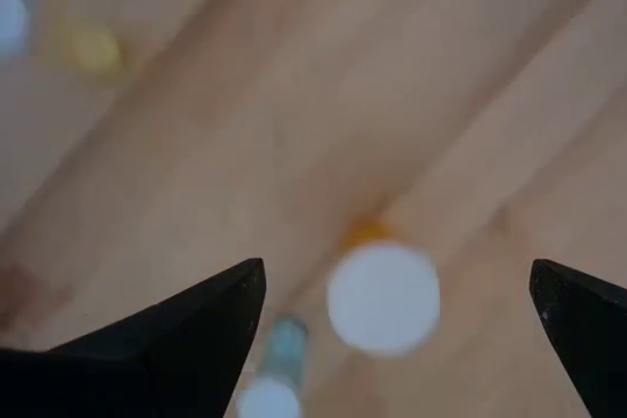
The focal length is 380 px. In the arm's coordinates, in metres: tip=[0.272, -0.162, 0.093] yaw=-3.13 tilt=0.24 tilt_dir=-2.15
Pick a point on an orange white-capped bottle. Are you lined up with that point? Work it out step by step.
Orange white-capped bottle: pixel (383, 295)
Going straight down, the gripper lands at: (378, 243)
Gap right in the image ~ 0.002 m
Gap up in the image ~ -0.022 m
Image right, in the arm's axes = (cos(yaw), sin(yaw)) = (cos(-3.13), sin(-3.13)) = (-1.000, -0.012)
Image up, in the arm's axes = (-sin(yaw), cos(yaw)) = (0.012, -1.000)
Move = gap right * image right + gap up * image up = 0.002 * (-1.000, -0.012) + (-0.022) * (0.012, -1.000) = (-0.002, 0.022) m
Target = tip + move = (0.272, -0.162) + (-0.002, 0.022) = (0.270, -0.140) m
Length of the move = sqrt((-0.002)**2 + 0.022**2) = 0.022 m
Lined up (within 0.02 m)? 0.022 >= 0.02, so no
